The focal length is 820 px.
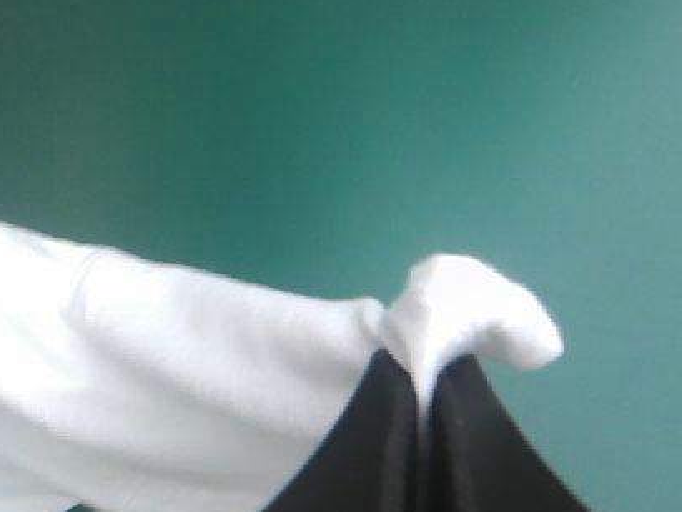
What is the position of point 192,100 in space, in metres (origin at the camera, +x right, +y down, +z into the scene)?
(-0.094, -0.099, 0.527)

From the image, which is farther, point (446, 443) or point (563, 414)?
point (563, 414)

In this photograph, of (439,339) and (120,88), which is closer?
(439,339)

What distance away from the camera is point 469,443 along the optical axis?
9.2cm

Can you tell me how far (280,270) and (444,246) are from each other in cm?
9.3

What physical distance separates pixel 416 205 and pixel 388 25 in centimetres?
14.0

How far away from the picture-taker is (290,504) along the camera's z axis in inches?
3.21

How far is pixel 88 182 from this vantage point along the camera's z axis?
507 mm

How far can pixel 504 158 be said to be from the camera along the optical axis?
1.574 feet

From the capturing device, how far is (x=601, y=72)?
1.640 feet

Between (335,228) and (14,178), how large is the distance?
0.199 m

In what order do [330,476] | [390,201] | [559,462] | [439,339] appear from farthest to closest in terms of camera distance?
[390,201] > [559,462] > [439,339] > [330,476]

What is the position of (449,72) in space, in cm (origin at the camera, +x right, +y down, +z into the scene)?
(6.9, -11.7, 51.4)

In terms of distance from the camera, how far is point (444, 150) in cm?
48.8

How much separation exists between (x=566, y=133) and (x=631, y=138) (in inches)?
1.51

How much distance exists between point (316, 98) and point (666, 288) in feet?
0.783

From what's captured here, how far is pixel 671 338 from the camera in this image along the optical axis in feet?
1.374

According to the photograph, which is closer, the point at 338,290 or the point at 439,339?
the point at 439,339

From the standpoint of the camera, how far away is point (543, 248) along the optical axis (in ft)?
1.479

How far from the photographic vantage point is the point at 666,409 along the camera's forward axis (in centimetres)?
40.3

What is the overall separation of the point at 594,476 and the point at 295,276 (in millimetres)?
186

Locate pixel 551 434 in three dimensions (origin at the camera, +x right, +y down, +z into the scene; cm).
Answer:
(10.3, 8.8, 40.5)

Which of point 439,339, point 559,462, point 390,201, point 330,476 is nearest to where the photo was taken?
point 330,476
